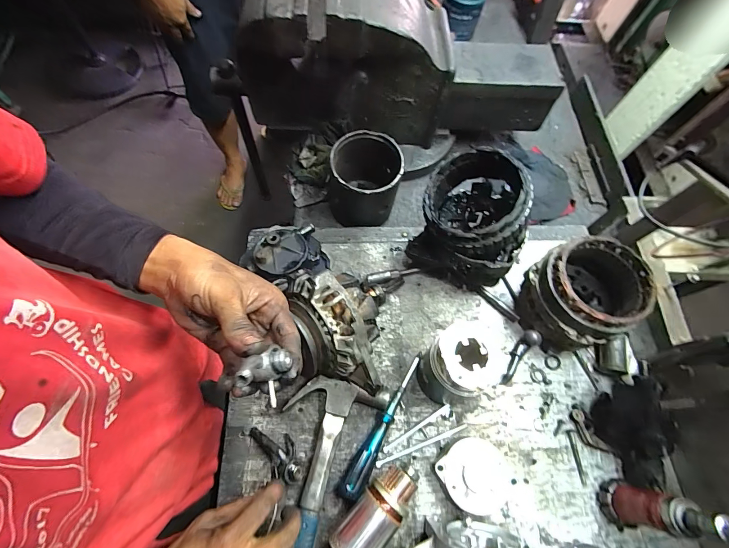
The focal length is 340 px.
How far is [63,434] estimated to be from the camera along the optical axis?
233 mm

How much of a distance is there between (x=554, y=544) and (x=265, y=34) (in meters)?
0.707

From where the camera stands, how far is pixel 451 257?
0.456m

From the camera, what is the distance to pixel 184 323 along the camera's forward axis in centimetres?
30.0

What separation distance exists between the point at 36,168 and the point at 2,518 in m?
0.255

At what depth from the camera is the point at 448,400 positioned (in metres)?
0.459

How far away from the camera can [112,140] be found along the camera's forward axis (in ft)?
5.376

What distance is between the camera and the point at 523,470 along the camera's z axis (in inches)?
17.19

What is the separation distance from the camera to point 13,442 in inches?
7.82

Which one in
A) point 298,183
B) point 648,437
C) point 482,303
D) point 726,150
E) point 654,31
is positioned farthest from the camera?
point 654,31

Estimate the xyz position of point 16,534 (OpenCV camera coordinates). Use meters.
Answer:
(-0.206, 0.155, 0.197)

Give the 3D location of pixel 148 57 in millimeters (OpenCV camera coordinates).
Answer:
(-1193, -1194, 1856)

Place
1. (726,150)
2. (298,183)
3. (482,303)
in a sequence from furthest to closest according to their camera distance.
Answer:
(298,183) → (482,303) → (726,150)

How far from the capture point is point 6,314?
196 mm

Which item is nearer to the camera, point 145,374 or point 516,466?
point 145,374

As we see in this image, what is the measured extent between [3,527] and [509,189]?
0.568m

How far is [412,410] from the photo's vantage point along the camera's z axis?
0.458 m

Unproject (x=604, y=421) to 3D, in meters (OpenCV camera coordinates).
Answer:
(0.321, 0.198, 0.459)

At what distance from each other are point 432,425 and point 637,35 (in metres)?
2.607

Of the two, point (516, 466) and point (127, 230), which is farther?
point (516, 466)

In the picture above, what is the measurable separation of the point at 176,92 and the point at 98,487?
6.800ft

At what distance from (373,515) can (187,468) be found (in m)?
0.204

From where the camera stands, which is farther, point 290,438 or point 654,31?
point 654,31
